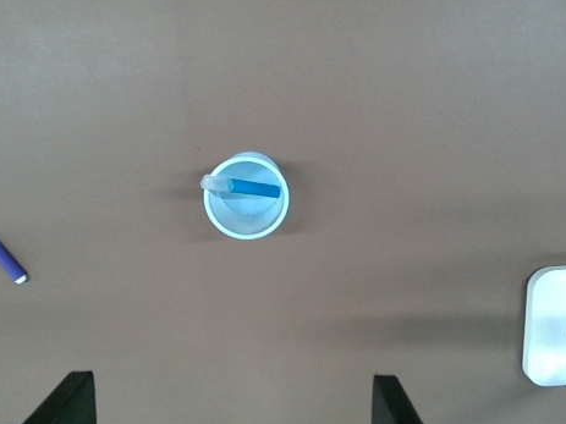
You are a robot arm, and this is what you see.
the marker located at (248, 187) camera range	21.2in
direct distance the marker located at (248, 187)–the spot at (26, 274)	13.0in
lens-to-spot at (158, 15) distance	21.5in
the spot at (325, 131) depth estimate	22.8in
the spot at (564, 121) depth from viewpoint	22.9in
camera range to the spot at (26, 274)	24.1in
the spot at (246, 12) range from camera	21.5in
